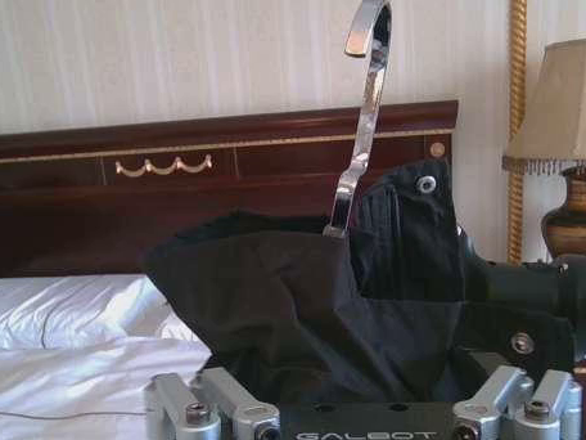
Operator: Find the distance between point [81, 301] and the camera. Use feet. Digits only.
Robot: 5.3
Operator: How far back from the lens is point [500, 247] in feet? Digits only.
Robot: 5.4
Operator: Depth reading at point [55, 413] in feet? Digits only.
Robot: 3.2
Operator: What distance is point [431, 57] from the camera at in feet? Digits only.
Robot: 5.2
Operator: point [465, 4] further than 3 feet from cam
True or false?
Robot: true
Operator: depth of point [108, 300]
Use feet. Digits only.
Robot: 5.2
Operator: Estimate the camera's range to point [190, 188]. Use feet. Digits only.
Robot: 5.8
